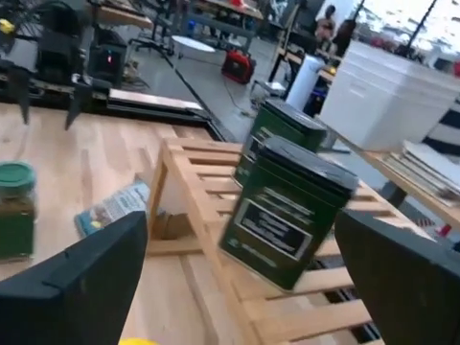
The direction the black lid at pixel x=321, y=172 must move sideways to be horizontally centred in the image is left.
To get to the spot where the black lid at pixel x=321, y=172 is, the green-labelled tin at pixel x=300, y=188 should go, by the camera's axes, 1.1cm right, 0.9cm up and 0.3cm back.
